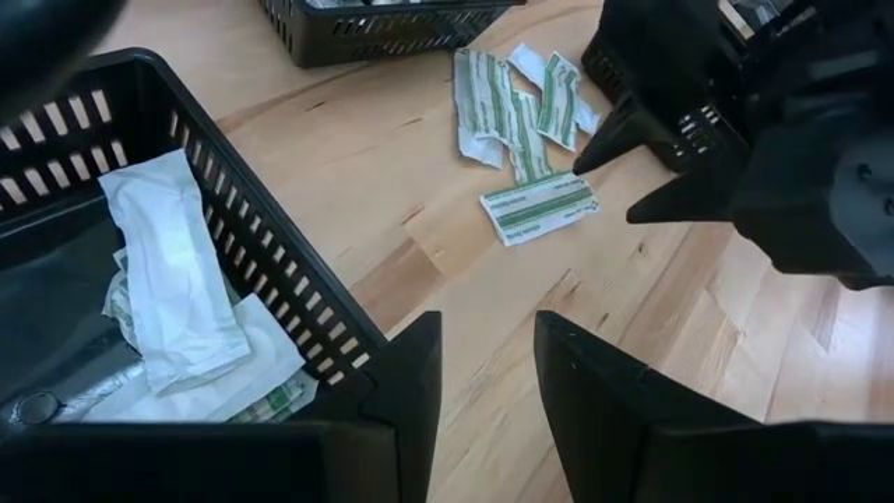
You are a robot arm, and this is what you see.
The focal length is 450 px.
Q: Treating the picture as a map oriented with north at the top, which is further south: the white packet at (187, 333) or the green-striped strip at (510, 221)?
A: the white packet
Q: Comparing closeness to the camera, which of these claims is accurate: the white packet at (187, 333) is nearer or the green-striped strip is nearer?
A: the white packet is nearer
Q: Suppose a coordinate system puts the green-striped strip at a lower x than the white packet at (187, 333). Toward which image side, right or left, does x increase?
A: left
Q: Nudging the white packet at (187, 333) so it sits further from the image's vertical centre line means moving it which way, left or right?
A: left
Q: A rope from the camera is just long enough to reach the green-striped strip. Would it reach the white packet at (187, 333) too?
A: yes
